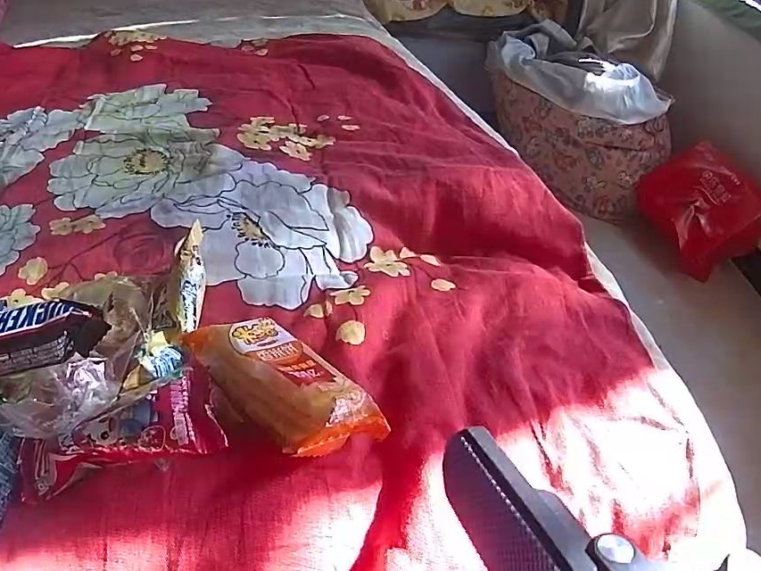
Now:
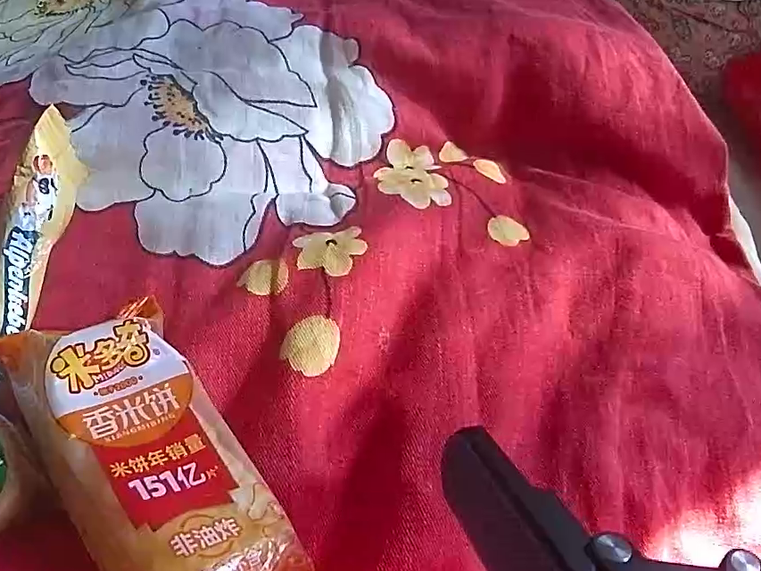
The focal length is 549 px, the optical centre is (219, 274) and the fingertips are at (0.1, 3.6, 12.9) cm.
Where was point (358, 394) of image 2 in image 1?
[377, 357]
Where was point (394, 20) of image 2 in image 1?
[368, 178]
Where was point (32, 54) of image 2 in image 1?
[140, 197]
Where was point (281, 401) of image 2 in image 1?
[342, 355]
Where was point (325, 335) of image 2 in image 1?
[357, 328]
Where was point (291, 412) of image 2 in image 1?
[348, 358]
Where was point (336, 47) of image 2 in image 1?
[337, 196]
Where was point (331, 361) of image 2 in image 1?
[362, 339]
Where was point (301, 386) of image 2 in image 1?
[350, 348]
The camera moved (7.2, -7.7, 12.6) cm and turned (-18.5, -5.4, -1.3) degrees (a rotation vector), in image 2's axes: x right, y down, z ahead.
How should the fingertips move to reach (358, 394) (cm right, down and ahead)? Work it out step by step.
In image 1: (377, 357)
Lens distortion: small
Without the rotation = (377, 357) rotated by (18.5, 5.4, 1.3) degrees = (436, 182)
Shift in y = 182 − 394 = -212 px
Pixels from centre = 182 − 274 = -92 px
Depth = (focal length × move down − pixels from centre × move ahead) ÷ shift = (549 × (-7.7) − (-92) × 12.6) ÷ (-212) = (-4227.3 − (-1159.2)) ÷ (-212) = -3068.1 ÷ (-212) = 14.5 cm
Right of the camera ≈ 3.8 cm
Down from the camera ≈ 3.3 cm
From the fingertips = (right, down, depth) − fingertips = (3.8, 3.3, 14.5) − (0.1, 3.6, 12.9) = (3.7, -0.3, 1.6) cm
Between the fingers? no
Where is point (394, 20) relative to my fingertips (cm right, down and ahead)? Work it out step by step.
In image 1: (368, 178)
Lens distortion: too large to triangulate
Depth ≈ 21.3 cm
Right of the camera ≈ 7.7 cm
Down from the camera ≈ -11.1 cm
From the fingertips = (right, down, depth) − fingertips = (7.7, -11.1, 21.3) − (0.1, 3.6, 12.9) = (7.6, -14.7, 8.4) cm
Between the fingers? no
